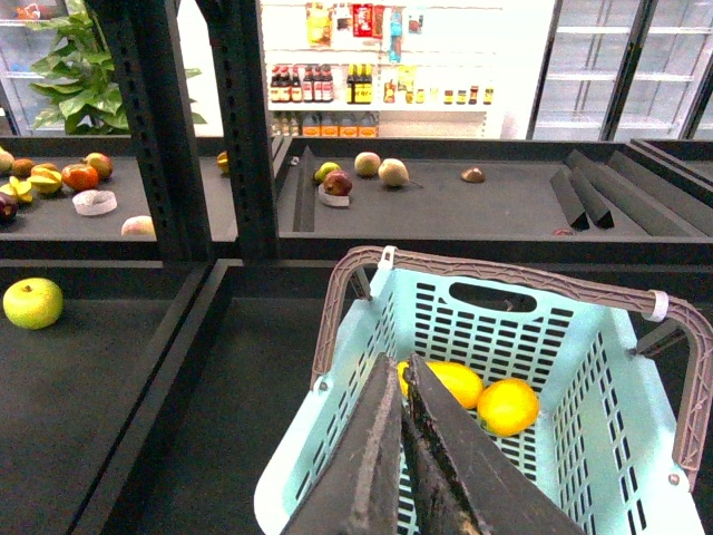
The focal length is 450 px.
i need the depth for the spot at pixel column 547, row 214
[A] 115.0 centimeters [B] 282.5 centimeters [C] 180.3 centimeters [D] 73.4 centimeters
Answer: A
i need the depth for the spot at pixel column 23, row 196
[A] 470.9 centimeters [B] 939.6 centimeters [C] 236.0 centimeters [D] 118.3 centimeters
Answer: D
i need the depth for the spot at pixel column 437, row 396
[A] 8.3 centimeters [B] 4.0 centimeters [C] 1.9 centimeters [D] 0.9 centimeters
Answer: A
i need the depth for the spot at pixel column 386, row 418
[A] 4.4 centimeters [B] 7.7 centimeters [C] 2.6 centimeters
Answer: B
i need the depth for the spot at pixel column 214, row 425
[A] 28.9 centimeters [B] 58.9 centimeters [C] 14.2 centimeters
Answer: B
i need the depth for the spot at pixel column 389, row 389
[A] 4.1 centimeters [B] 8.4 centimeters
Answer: B
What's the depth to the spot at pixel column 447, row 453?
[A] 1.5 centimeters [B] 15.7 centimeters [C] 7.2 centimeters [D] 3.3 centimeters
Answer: C
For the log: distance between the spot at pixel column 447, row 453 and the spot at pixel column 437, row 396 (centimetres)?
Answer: 1.3 centimeters
